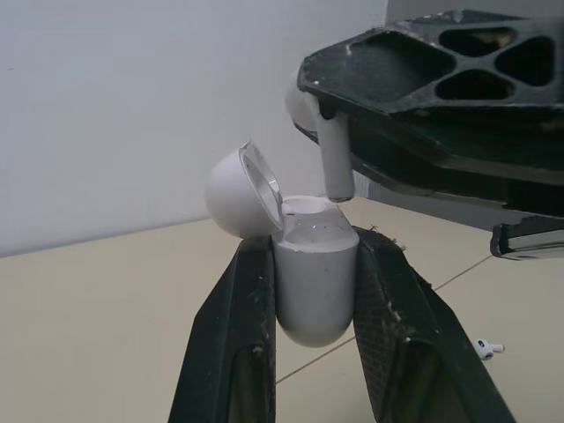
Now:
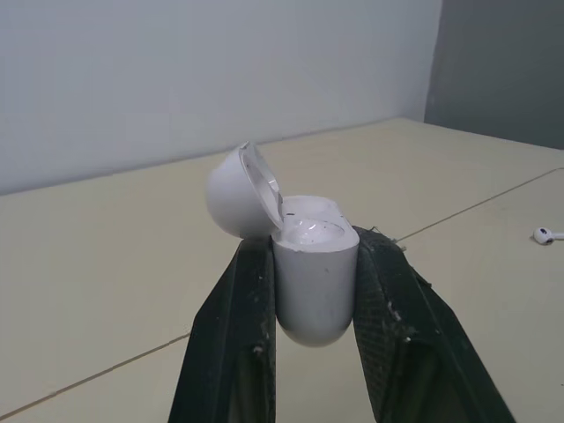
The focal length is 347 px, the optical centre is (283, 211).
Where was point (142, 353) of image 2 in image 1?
out of view
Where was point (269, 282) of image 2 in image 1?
on the gripper
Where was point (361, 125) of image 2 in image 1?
hidden
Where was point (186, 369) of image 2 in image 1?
on the gripper
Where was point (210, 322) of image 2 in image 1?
on the gripper
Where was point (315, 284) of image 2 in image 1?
moved
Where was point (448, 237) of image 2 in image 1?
hidden
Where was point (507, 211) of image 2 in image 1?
hidden
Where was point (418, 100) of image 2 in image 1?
hidden
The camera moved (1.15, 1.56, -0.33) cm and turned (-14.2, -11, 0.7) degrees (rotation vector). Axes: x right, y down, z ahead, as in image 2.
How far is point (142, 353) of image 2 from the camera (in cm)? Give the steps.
Same point in image 1: out of view, so can't triangulate
Estimated depth ≈ 23.0 cm
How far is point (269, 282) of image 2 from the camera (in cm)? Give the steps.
Same point in image 1: it moves with the camera, so can't triangulate
Estimated depth ≈ 6.9 cm
